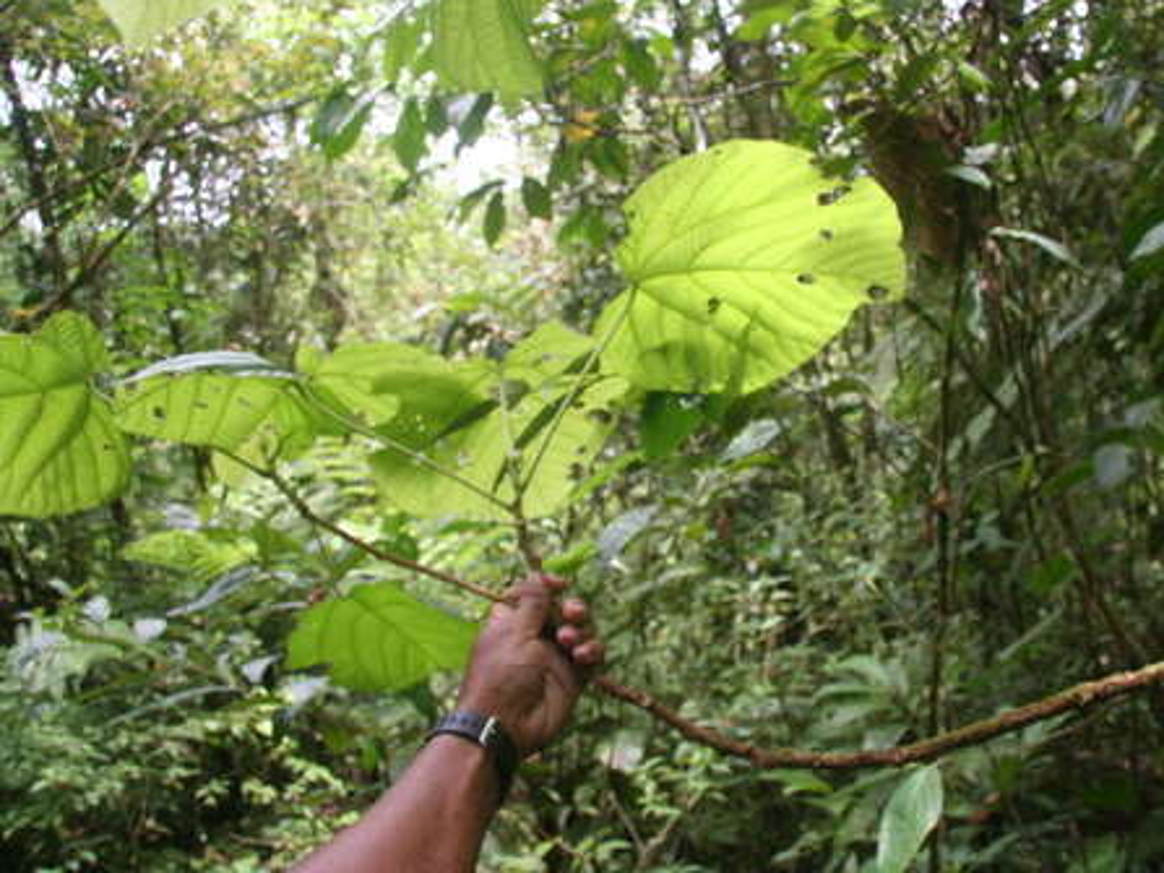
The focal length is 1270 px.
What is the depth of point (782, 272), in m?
0.801
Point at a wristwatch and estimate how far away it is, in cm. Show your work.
Position in the image: (483, 738)
Opposite edges: (446, 715), (516, 770)
Apparent span = sqrt((516 - 446)^2 + (770 - 715)^2) = 89 px
True span ≈ 6.0 cm
Distance from the camera = focal length * true span / apparent span = 1270 * 6.0 / 89 = 85.6 cm
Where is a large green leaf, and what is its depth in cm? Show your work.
Position in the image: (746, 267)
Opposite edges: (600, 334), (886, 196)
Apparent span = sqrt((886 - 600)^2 + (334 - 196)^2) = 318 px
True span ≈ 19.9 cm
Distance from the camera = focal length * true span / apparent span = 1270 * 19.9 / 318 = 79.5 cm
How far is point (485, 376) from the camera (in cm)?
86.2
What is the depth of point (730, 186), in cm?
77.1
